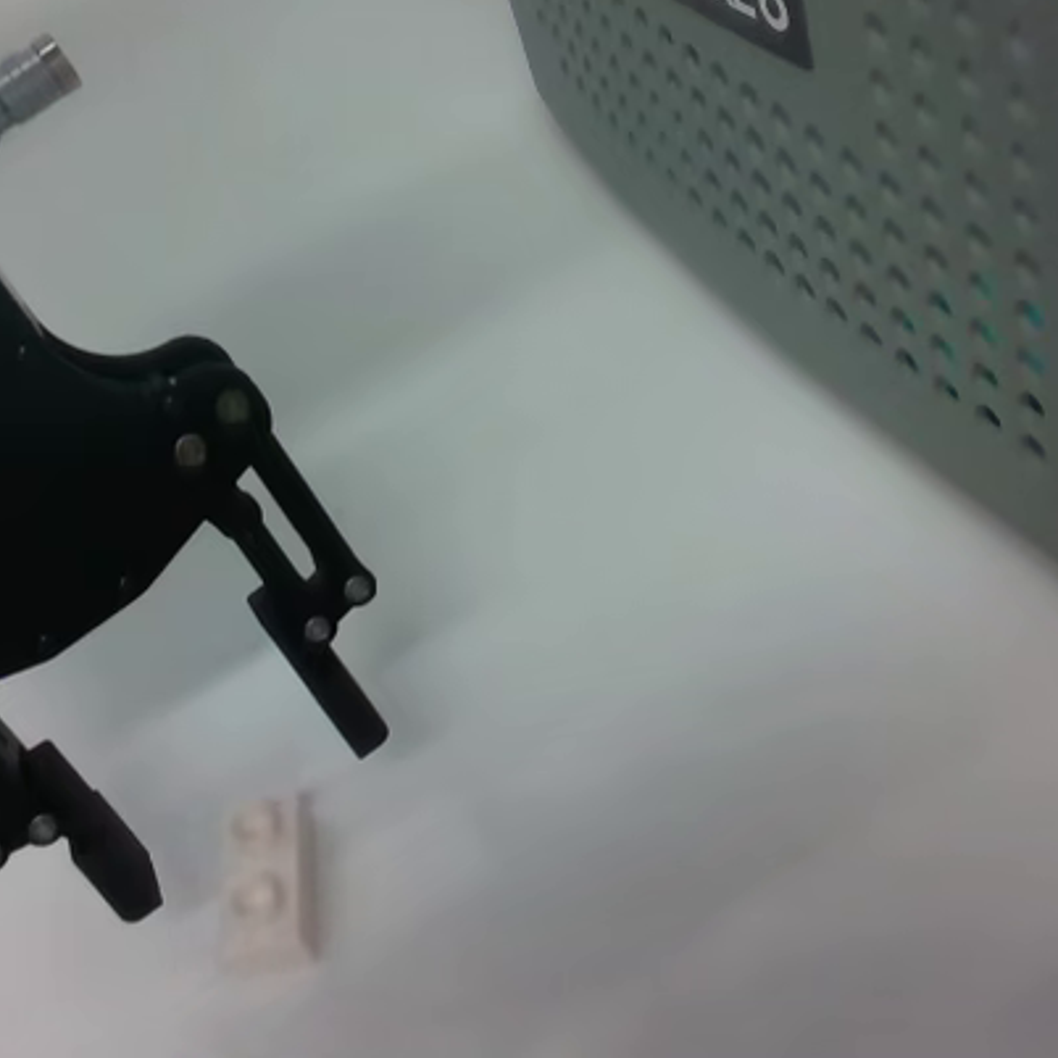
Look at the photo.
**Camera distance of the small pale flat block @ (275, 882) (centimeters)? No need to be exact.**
30 centimeters

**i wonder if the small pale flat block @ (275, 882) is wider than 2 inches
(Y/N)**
N

